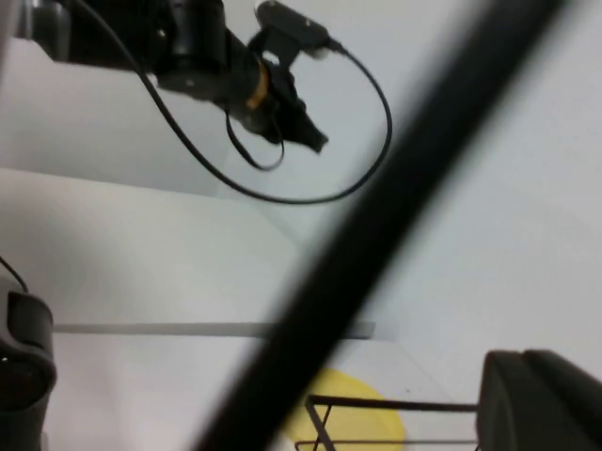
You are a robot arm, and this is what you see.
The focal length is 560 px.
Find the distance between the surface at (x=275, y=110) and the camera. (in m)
~0.522 meters
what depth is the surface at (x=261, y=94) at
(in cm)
~50.2 centimeters
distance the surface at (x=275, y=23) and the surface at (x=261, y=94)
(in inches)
~2.8 inches
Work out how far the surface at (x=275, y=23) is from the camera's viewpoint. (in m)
~0.516 meters
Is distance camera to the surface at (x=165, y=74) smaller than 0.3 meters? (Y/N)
N
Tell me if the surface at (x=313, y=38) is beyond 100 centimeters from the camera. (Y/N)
N
